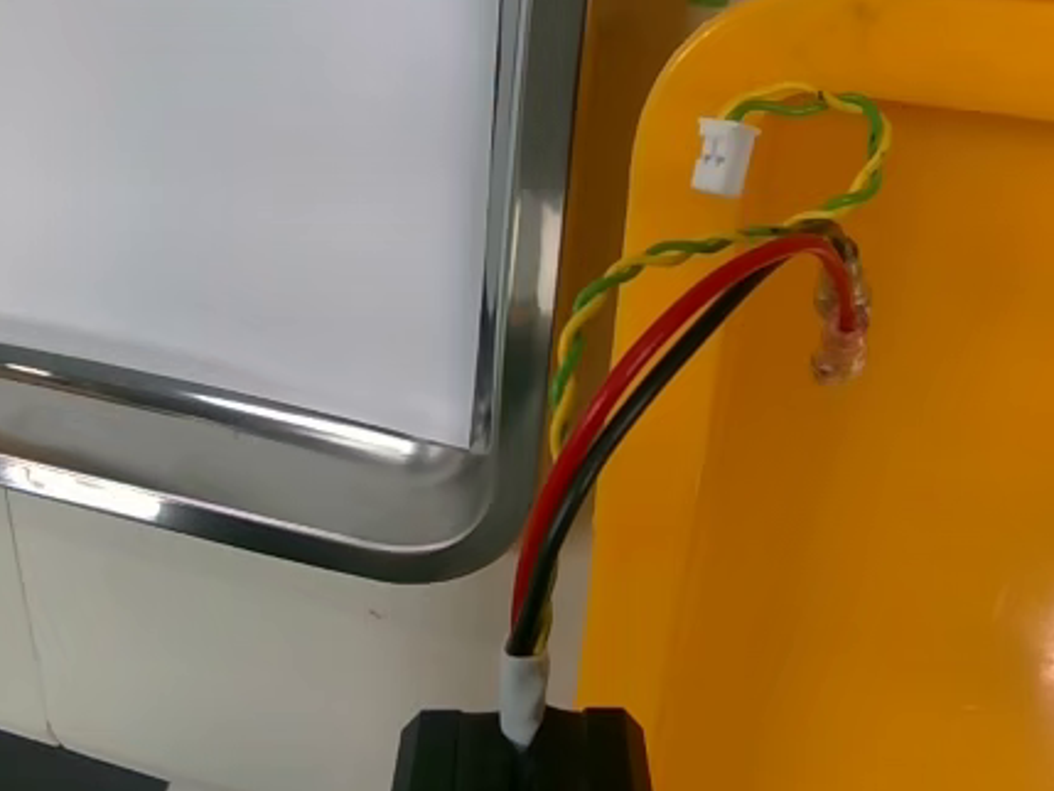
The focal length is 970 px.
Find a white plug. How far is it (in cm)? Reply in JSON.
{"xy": [726, 155], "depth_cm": 13.3}
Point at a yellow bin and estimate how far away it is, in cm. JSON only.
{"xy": [885, 701], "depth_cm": 24.3}
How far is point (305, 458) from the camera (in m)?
0.247
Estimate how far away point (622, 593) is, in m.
0.169
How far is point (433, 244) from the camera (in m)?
0.227
